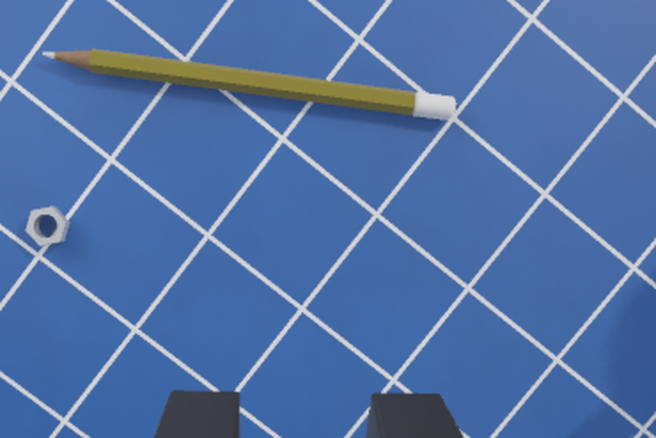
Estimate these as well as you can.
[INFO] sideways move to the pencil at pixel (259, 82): left: 0.5 centimetres
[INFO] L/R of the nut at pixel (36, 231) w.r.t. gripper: left
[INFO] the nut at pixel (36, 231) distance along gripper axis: 16.1 centimetres
